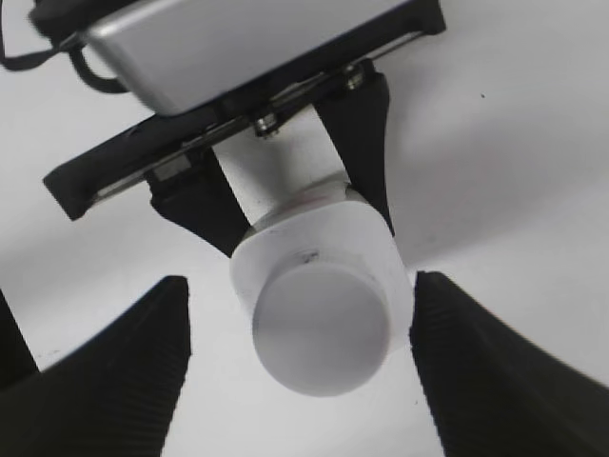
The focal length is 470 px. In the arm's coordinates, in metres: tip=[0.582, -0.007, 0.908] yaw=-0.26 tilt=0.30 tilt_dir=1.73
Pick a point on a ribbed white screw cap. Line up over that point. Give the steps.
Ribbed white screw cap: pixel (320, 328)
Going straight down, the gripper lands at: (304, 300)
Gap right in the image ~ 0.004 m
Gap up in the image ~ -0.007 m
Image right, in the arm's axes = (cos(yaw), sin(yaw)) = (cos(-0.26), sin(-0.26)) = (0.966, -0.257)
Image up, in the arm's axes = (-sin(yaw), cos(yaw)) = (0.257, 0.966)
Move = gap right * image right + gap up * image up = 0.004 * (0.966, -0.257) + (-0.007) * (0.257, 0.966) = (0.002, -0.008) m
Goal = tip + move = (0.582, -0.007) + (0.002, -0.008) = (0.584, -0.015) m
Distance to move = sqrt(0.002**2 + (-0.008)**2) = 0.008 m
Lined up before the move (within 0.02 m)? 0.008 < 0.02, so yes
